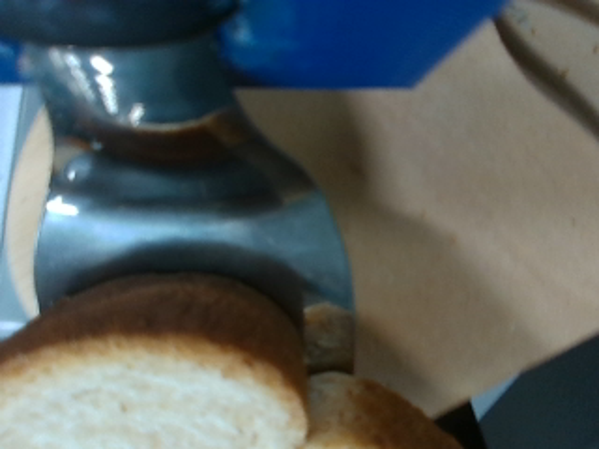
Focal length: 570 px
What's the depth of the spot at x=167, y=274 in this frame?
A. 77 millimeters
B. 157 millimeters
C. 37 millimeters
A
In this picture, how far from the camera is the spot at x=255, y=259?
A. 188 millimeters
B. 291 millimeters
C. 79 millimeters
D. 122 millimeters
C
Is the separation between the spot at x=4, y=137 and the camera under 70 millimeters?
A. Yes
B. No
B
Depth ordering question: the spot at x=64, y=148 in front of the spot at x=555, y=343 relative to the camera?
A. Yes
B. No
A
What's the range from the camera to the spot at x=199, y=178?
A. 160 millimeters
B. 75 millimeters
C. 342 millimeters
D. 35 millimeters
B
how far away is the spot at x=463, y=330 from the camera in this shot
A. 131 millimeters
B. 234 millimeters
A
